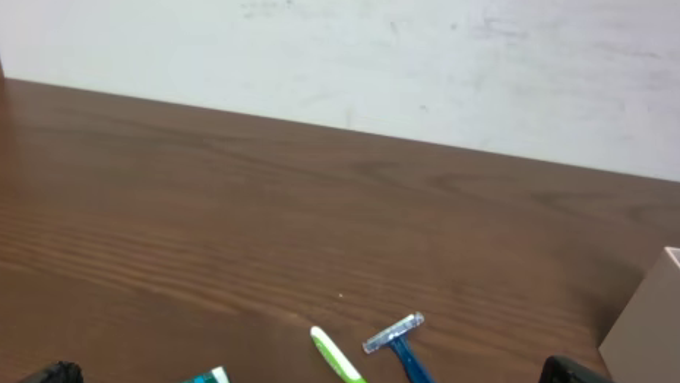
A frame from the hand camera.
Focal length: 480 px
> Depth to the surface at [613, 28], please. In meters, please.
Approx. 0.531 m.
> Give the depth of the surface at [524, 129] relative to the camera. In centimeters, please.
Approx. 59.5 cm.
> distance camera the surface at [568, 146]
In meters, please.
Approx. 0.600 m.
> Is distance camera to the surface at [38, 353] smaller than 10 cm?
No.
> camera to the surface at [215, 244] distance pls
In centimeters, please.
Approx. 38.8 cm.
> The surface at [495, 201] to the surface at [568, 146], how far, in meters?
Approx. 0.159 m.
